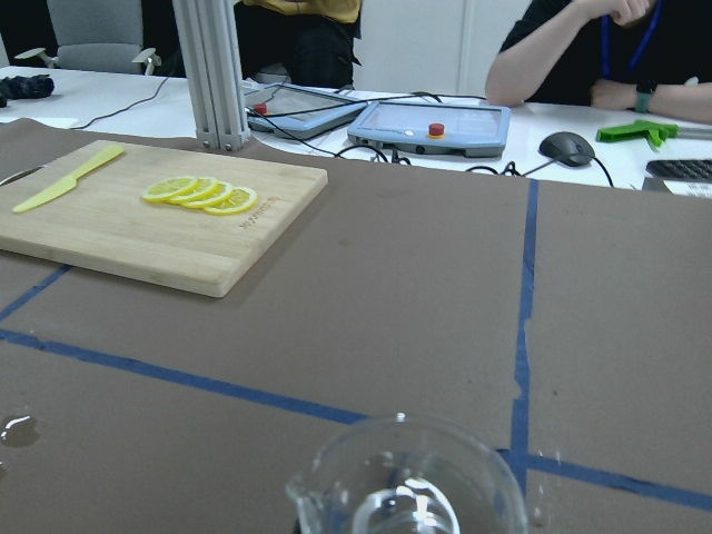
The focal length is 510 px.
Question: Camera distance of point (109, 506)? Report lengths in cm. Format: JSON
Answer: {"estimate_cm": 27.1}

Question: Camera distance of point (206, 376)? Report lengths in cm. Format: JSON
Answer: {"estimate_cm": 34.9}

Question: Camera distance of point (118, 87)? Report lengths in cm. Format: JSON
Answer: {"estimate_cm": 136.9}

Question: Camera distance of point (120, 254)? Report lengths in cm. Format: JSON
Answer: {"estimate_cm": 44.7}

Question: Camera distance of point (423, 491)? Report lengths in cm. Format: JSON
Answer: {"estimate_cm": 26.0}

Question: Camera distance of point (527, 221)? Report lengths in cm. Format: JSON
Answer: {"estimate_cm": 52.6}

